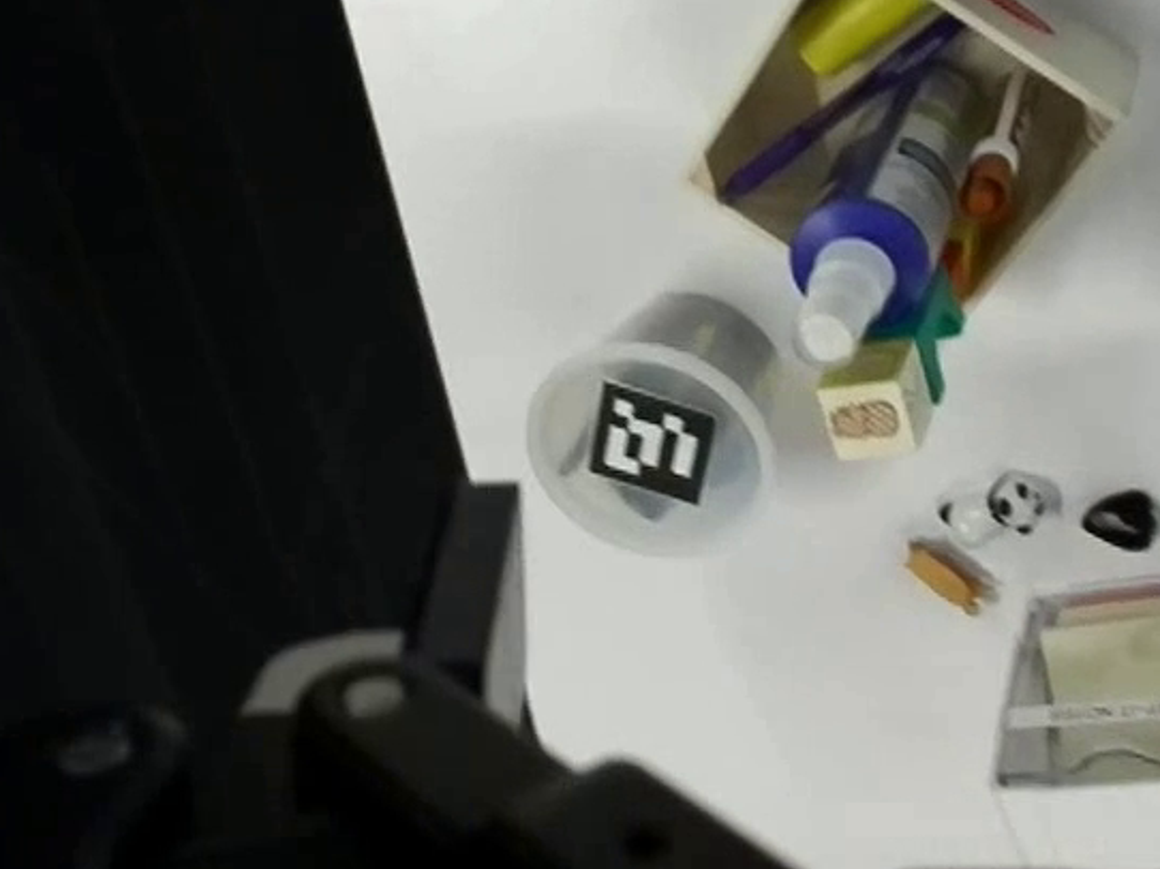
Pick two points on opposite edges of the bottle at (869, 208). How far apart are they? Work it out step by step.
Actual span ≈ 4.3 cm
Edge pixels: (829, 188), (940, 244)
Span in pixels = √((940 - 829)² + (244 - 188)²) = 124 px
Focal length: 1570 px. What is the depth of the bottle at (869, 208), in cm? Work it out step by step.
Distance = focal length · actual span / span in pixels = 1570 · 4.3 / 124 = 54.4 cm
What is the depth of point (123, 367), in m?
2.008
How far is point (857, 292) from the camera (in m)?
0.527
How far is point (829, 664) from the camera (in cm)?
84.7
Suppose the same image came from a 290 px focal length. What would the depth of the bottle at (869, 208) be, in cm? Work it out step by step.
Distance = focal length · actual span / span in pixels = 290 · 4.3 / 124 = 10.1 cm
